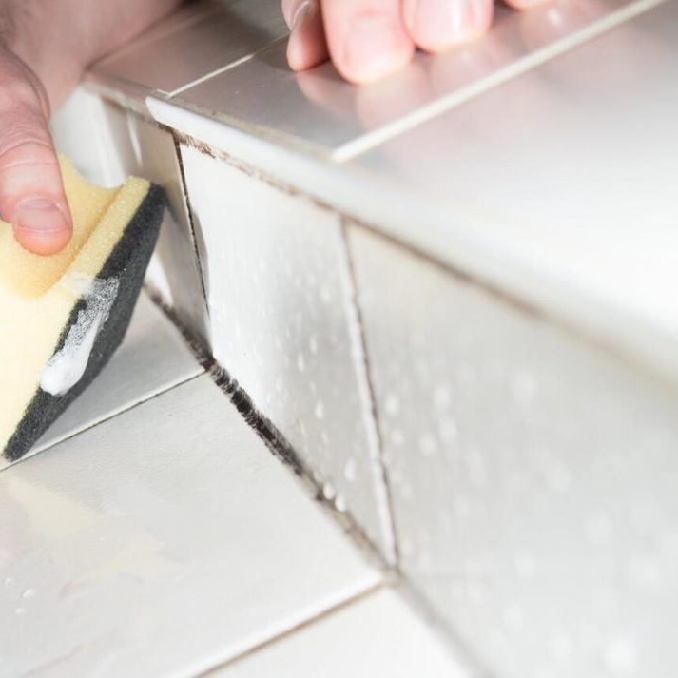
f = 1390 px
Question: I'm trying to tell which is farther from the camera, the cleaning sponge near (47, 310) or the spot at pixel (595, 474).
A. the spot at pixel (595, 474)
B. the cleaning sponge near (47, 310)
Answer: B. the cleaning sponge near (47, 310)

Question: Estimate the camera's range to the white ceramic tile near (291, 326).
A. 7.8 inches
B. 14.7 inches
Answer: B. 14.7 inches

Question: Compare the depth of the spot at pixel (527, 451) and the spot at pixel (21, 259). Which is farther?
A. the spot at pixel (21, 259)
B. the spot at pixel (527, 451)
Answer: A. the spot at pixel (21, 259)

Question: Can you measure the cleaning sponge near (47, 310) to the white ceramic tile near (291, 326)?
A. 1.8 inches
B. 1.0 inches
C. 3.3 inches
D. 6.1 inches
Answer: C. 3.3 inches

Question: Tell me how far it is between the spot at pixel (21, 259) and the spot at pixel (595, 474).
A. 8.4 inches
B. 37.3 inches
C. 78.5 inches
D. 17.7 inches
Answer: A. 8.4 inches

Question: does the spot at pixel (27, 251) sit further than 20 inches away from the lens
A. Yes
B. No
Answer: B. No

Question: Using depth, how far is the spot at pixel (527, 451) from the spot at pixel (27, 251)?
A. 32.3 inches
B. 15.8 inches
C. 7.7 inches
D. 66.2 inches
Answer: C. 7.7 inches

